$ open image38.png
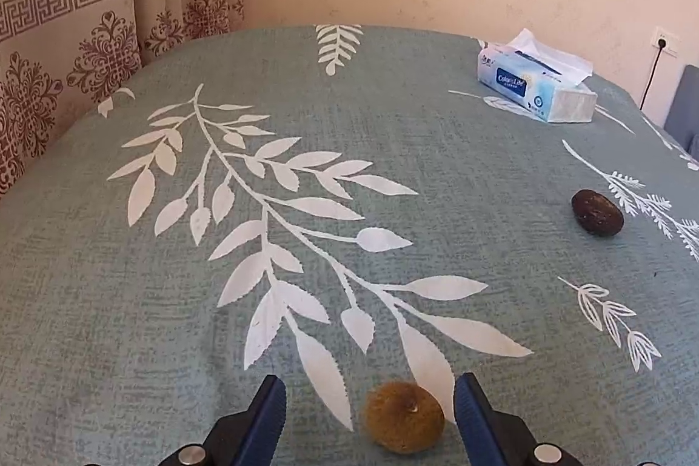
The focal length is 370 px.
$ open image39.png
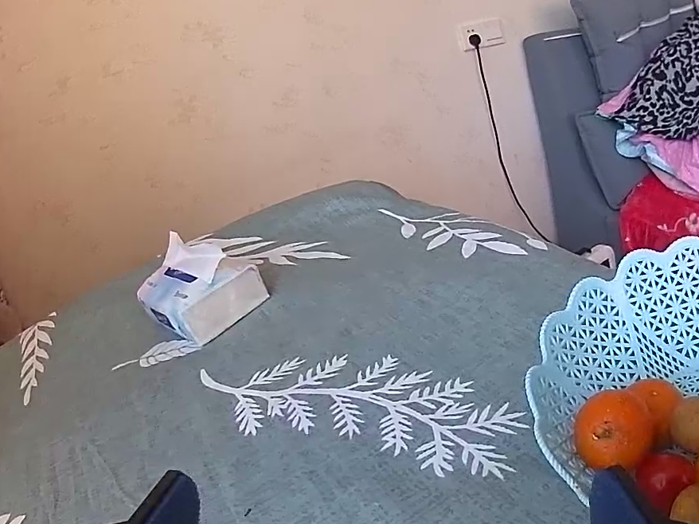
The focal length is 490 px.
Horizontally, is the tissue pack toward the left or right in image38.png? Right.
